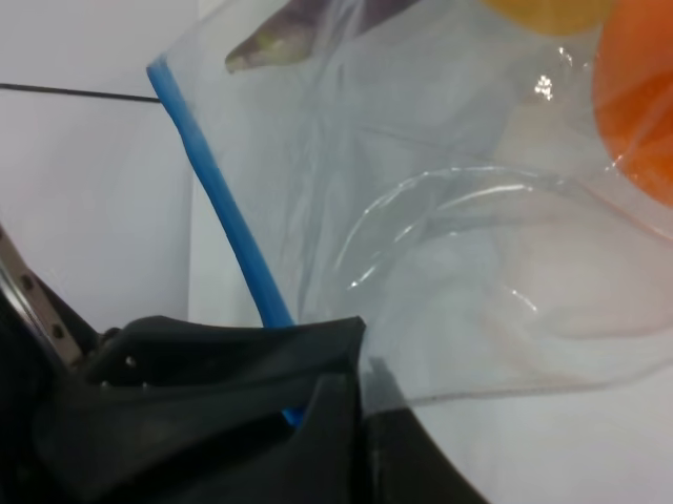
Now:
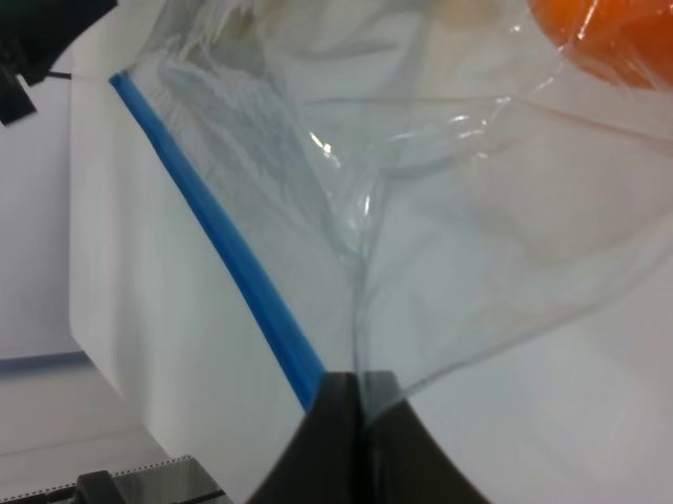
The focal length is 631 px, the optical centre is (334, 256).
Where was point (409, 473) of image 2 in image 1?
on the gripper
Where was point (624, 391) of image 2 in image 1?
out of view
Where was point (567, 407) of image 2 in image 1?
out of view
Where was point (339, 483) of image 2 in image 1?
on the gripper
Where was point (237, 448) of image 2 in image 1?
hidden
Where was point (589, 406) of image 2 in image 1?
out of view
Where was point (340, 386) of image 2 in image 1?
on the gripper
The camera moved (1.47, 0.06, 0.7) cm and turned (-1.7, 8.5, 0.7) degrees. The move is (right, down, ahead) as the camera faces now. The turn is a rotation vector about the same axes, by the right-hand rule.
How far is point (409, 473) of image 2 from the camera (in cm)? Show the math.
In image 1: it moves with the camera, so can't triangulate
Depth by eye ≈ 8.2 cm
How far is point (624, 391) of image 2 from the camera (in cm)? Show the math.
In image 1: out of view, so can't triangulate
Depth by eye ≈ 22.5 cm
